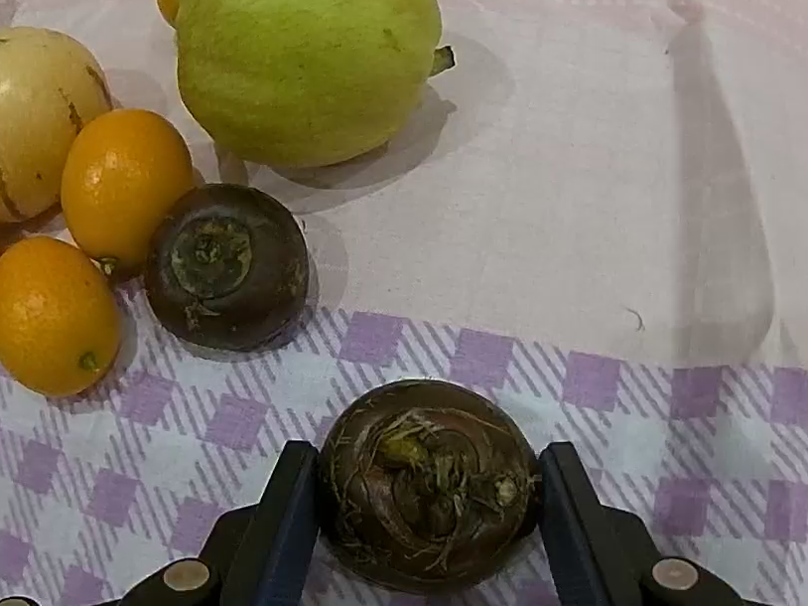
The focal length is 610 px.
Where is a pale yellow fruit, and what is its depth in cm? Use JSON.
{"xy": [3, 114], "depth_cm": 12.5}
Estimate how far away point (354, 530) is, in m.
0.101
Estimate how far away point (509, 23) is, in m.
0.181
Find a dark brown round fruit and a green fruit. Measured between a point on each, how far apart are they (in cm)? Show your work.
Dark brown round fruit: at (428, 473), depth ≈ 10.0 cm
Green fruit: at (307, 29), depth ≈ 11.3 cm
Gap in the image plane ≈ 8.7 cm
Depth gap = 11.3 - 10.0 = 1.3 cm
Distance = sqrt(gap in the image plane^2 + depth gap^2) = sqrt(8.7^2 + 1.3^2) = 8.8 cm
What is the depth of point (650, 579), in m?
0.075
